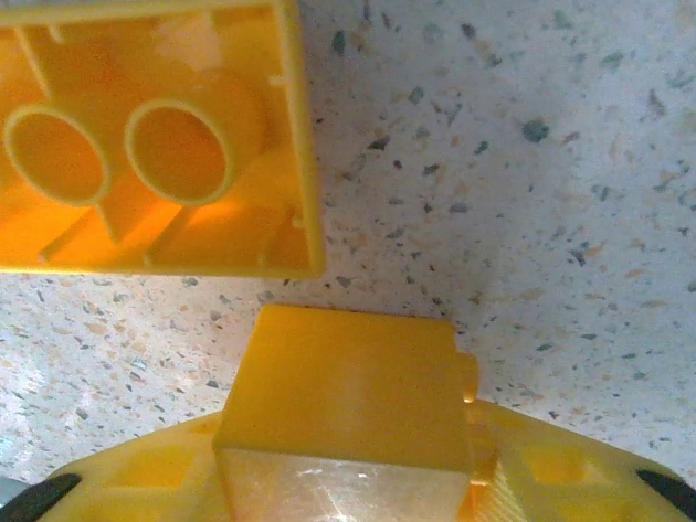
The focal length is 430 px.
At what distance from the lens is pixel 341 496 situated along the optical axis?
0.068 metres

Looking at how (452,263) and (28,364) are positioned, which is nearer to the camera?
(452,263)

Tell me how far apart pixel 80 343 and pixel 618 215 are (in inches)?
4.69

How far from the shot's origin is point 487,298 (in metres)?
0.082

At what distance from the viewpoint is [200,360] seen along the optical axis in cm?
10.3

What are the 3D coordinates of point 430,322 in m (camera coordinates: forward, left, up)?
(0.084, -0.016, -0.012)

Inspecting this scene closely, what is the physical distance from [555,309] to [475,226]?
2.4cm

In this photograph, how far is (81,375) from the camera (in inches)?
4.48

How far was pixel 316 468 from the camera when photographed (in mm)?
64

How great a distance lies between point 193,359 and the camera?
0.104 meters

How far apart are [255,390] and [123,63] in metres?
0.053

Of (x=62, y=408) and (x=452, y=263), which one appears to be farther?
(x=62, y=408)

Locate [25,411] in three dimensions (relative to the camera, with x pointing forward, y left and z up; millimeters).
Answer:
(128, 97, -45)

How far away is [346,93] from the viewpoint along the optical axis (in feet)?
0.209

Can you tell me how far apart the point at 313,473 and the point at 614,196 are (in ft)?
0.208

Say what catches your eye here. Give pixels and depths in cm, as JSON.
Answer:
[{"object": "upturned yellow lego", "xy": [146, 129], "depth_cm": 4.9}]

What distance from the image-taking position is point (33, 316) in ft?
0.336

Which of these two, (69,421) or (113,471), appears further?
(69,421)
